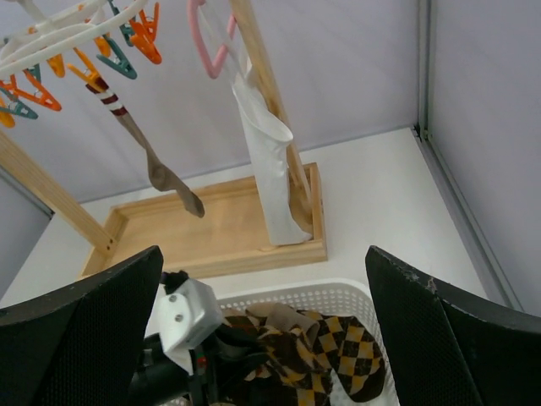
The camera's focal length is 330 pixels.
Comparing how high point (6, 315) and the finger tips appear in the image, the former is lower.
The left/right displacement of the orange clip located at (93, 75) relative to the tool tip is 9.7 in to the left.
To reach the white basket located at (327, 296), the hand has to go right.
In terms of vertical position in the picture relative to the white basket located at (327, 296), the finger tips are further up.
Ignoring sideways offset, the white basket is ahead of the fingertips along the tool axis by 5.7 in.
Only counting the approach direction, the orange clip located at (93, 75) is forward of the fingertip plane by 14.2 in.
